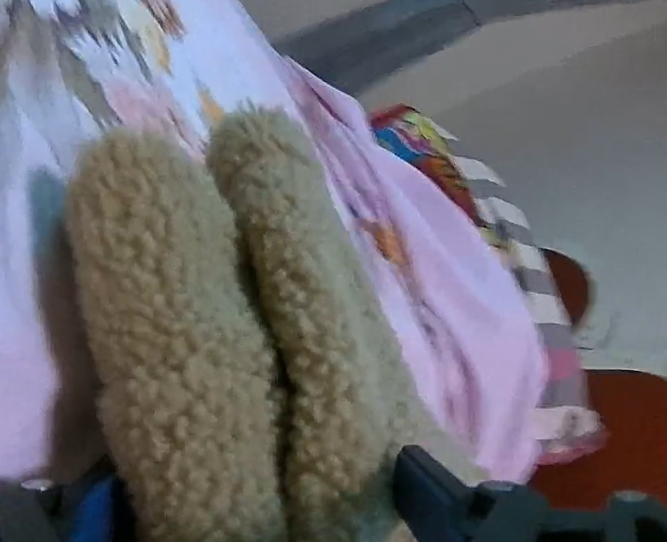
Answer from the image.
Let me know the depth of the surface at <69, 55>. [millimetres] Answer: 215 mm
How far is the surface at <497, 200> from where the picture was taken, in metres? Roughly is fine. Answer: 1.12 m
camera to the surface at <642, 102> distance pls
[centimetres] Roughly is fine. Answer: 175 cm
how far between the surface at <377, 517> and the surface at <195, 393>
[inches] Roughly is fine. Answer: 2 in
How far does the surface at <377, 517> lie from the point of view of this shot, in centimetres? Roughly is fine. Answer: 13 cm
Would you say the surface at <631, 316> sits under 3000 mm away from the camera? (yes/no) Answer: Yes
